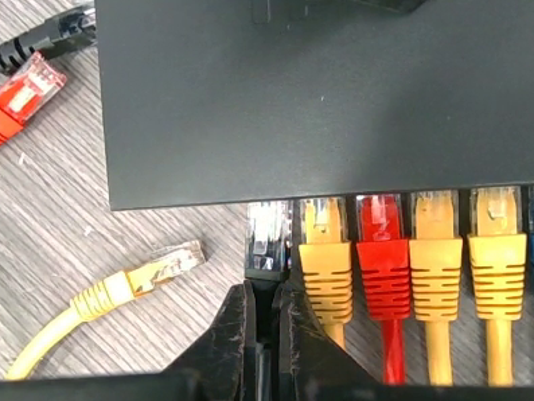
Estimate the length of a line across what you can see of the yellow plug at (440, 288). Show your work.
Real size ≈ 1.1 cm
Edges: (413, 288), (459, 288)
Size in pixels = 459 − 413 = 46 px
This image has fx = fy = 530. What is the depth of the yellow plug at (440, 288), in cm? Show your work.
Distance = focal length × real size ÷ size in pixels = 530 × 1.1 ÷ 46 = 12.7 cm
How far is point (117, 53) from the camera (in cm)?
13.7
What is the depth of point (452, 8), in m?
0.12
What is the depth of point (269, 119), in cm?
13.0
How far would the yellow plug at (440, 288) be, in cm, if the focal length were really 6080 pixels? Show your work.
Distance = focal length × real size ÷ size in pixels = 6080 × 1.1 ÷ 46 = 145.4 cm
